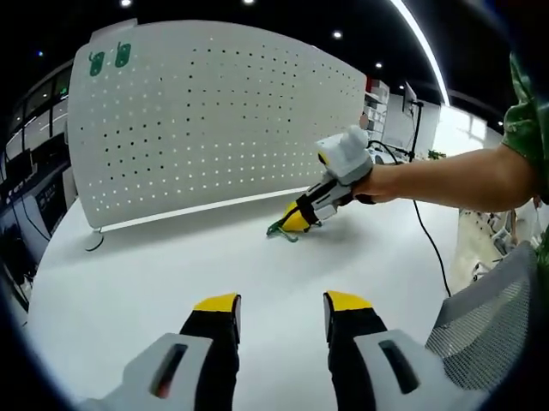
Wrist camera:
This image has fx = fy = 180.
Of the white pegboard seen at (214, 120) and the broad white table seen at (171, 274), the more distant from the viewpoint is the white pegboard.
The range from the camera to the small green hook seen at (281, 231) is 30.4 cm.
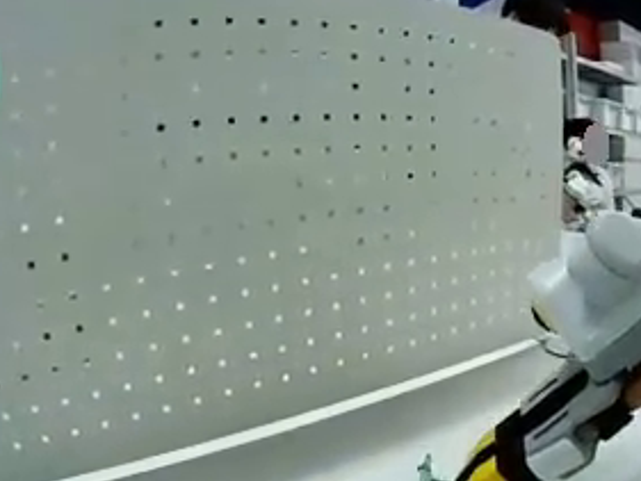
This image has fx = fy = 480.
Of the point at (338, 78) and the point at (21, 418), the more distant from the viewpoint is the point at (338, 78).
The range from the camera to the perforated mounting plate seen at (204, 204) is 34.1 cm.
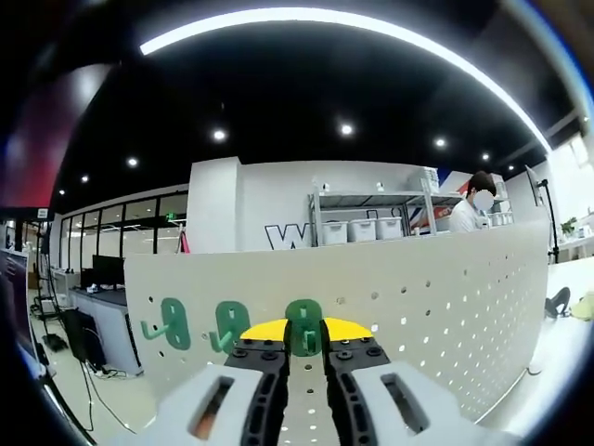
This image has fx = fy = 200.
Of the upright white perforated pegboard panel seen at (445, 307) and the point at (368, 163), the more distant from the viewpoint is the point at (368, 163).
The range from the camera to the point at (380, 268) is 13.3 cm.
